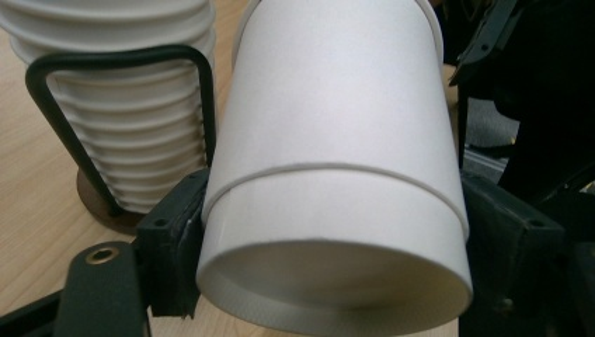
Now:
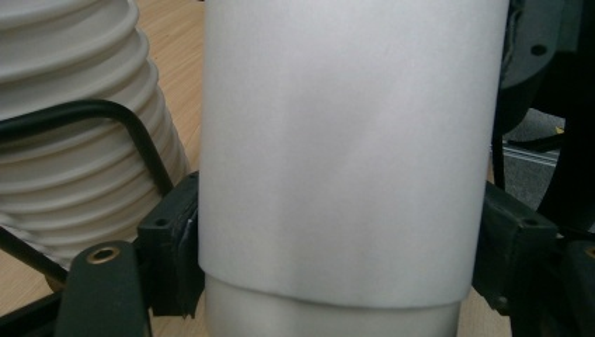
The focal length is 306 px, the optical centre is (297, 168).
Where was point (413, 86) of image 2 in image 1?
[430, 63]
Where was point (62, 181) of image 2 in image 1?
[141, 108]
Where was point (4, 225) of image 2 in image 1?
[82, 141]
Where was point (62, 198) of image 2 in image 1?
[135, 123]
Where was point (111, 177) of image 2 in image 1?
[173, 111]
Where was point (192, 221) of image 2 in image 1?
on the gripper
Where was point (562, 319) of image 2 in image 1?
on the gripper
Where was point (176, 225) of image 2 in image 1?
on the gripper
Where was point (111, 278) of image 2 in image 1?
on the gripper
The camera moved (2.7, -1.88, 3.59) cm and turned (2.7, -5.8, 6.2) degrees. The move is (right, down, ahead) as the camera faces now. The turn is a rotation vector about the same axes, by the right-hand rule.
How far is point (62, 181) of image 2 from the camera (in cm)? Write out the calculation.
In image 1: (141, 108)
Lens distortion: small
Corrected for the turn = (141, 108) rotated by (-2.7, 5.8, -6.2) degrees = (175, 140)
Parallax in x = 175 − 62 = 113 px
Pixels from centre = 175 − 297 = -122 px
Depth = (focal length × move right − pixels from centre × move ahead) ÷ parallax = (306 × 2.7 − (-122) × 3.59) ÷ 113 = (826.2 − (-437.98)) ÷ 113 = 1264.18 ÷ 113 = 11.2 cm
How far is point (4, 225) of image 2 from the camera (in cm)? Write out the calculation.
In image 1: (82, 141)
Lens distortion: small
Corrected for the turn = (82, 141) rotated by (-2.7, 5.8, -6.2) degrees = (125, 177)
Parallax in x = 125 − 4 = 121 px
Pixels from centre = 125 − 297 = -172 px
Depth = (focal length × move right − pixels from centre × move ahead) ÷ parallax = (306 × 2.7 − (-172) × 3.59) ÷ 121 = (826.2 − (-617.48)) ÷ 121 = 1443.68 ÷ 121 = 11.9 cm
